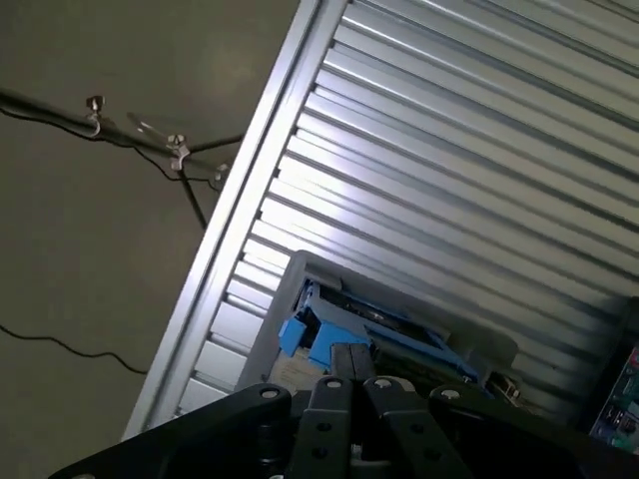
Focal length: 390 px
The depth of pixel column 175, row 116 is 1.18 meters.
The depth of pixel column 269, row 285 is 0.35 meters.
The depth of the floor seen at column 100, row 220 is 1.21 meters.
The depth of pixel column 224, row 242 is 0.35 meters.
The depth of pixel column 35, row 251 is 1.23 meters.
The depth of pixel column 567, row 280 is 0.35 meters.
